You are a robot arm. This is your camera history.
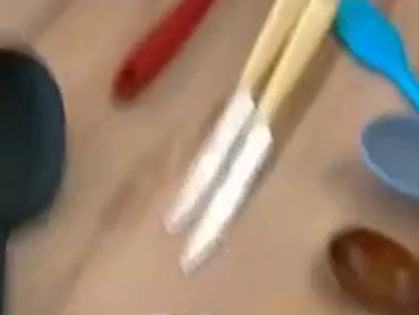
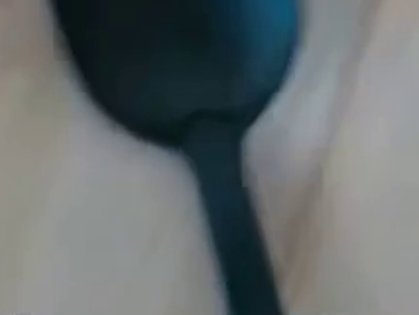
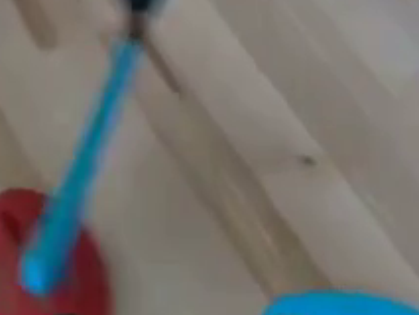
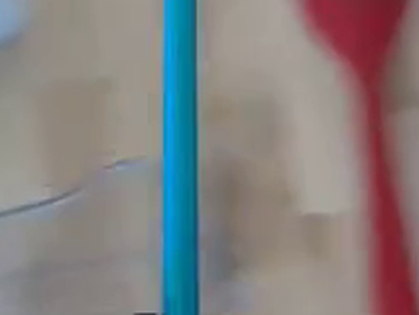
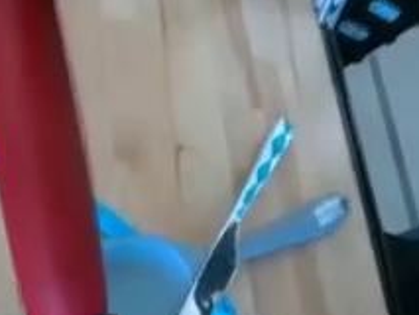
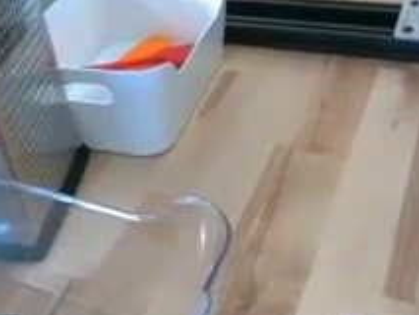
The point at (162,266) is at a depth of 0.419 meters.
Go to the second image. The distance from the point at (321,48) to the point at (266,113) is 0.025 meters.
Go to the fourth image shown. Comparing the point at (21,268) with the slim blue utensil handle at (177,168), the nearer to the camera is the slim blue utensil handle at (177,168).
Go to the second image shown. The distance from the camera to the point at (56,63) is 0.196 meters.
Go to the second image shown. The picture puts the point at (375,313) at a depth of 0.213 meters.
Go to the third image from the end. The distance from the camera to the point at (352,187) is 0.314 meters.
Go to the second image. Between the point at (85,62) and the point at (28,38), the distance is 0.019 meters.
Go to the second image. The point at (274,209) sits 0.207 meters from the camera.
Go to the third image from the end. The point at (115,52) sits 0.354 meters from the camera.
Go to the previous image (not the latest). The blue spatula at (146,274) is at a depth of 0.304 meters.
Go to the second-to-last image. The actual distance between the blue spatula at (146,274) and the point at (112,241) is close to 0.024 meters.
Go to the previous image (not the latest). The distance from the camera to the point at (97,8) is 0.389 meters.
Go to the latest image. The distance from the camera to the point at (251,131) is 0.537 meters.
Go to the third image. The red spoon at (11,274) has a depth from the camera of 0.222 meters.
